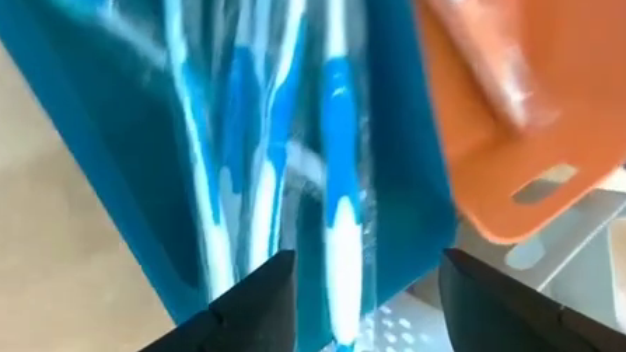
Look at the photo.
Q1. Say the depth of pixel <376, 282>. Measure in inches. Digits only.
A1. 8.2

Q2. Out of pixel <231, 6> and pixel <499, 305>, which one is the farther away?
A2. pixel <231, 6>

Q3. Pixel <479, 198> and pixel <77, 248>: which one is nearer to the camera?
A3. pixel <77, 248>

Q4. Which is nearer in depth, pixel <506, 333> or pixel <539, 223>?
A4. pixel <506, 333>

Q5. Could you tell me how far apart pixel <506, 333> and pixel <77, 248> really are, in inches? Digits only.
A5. 6.9

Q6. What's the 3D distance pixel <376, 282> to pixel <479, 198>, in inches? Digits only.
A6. 3.3

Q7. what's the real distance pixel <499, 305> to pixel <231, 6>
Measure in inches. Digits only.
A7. 5.9

